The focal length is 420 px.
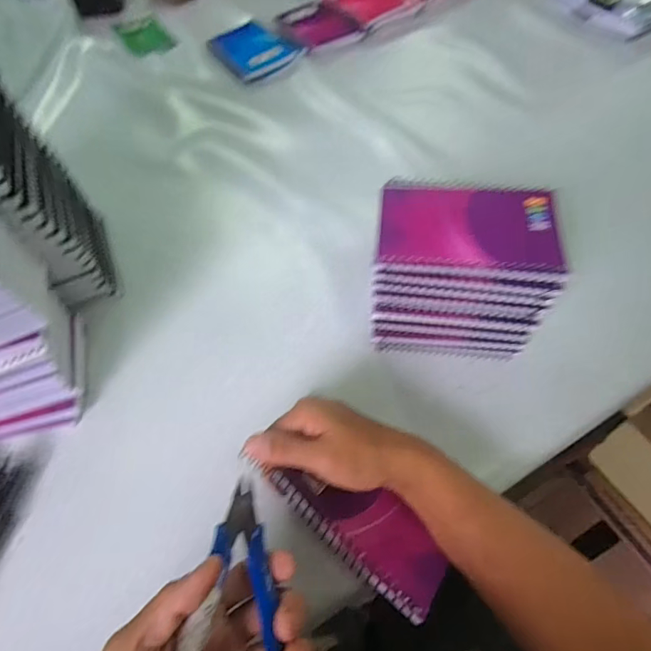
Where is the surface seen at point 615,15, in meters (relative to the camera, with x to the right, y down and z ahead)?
(0.431, -0.461, 0.619)

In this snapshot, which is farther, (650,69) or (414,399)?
(650,69)

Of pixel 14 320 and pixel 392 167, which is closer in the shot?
pixel 14 320

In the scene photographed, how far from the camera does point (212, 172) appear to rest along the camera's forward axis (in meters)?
0.523

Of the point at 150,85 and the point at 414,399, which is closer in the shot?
the point at 414,399

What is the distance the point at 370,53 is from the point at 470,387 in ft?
1.787

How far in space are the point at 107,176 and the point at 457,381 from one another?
43.8cm

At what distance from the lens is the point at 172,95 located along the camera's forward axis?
58.7 cm

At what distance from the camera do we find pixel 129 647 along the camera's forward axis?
0.195 meters

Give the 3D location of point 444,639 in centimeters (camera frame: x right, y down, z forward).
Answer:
(10.3, 27.2, 36.1)

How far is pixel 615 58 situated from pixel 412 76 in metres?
0.290

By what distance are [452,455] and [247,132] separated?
47.4 centimetres

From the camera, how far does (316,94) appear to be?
1.941 ft

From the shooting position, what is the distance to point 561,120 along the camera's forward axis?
0.560 metres

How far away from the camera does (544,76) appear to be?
1.899 feet

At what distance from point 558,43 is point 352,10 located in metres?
0.318

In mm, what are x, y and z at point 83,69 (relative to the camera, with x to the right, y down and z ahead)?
(-362, -383, 624)

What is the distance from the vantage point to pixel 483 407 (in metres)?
0.349

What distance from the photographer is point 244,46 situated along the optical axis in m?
0.654

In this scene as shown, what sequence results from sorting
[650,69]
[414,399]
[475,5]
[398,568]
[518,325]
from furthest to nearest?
1. [475,5]
2. [650,69]
3. [414,399]
4. [518,325]
5. [398,568]

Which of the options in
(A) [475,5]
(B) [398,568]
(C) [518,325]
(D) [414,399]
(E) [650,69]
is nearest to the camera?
(B) [398,568]

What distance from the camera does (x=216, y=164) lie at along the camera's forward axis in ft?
1.732

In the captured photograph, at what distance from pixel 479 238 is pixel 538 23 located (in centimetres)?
55.9
